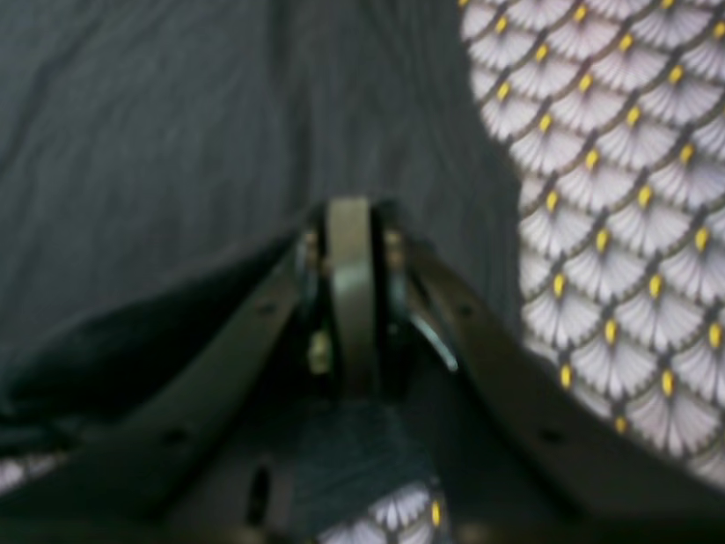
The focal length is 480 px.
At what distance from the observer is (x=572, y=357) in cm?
21.3

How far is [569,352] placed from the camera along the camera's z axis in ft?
0.700

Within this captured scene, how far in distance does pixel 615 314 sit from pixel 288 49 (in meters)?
0.234

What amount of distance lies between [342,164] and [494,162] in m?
0.081

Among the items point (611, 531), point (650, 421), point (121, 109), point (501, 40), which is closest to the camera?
point (611, 531)

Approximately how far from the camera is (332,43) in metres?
0.284

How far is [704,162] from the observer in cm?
21.2

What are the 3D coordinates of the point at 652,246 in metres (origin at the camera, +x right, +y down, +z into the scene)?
(0.129, -0.011, 0.211)

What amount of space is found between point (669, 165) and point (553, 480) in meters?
0.216

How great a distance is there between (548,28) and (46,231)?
1.080 ft

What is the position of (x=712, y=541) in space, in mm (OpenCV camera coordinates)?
(29, 22, 39)

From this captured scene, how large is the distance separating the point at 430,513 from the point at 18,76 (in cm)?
41.4

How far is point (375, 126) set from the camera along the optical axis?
10.37 inches

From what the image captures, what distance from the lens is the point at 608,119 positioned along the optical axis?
228mm

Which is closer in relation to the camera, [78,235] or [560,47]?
[560,47]

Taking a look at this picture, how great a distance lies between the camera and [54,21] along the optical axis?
1.196 feet

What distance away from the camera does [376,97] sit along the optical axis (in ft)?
0.879

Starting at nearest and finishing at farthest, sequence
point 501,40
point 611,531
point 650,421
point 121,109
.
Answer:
point 611,531
point 650,421
point 501,40
point 121,109

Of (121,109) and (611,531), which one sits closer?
(611,531)

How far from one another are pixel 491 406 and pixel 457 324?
1.9 cm

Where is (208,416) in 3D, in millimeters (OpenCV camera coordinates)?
(-20, 18, 62)

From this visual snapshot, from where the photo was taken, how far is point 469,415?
69 millimetres

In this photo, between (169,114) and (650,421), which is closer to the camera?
(650,421)
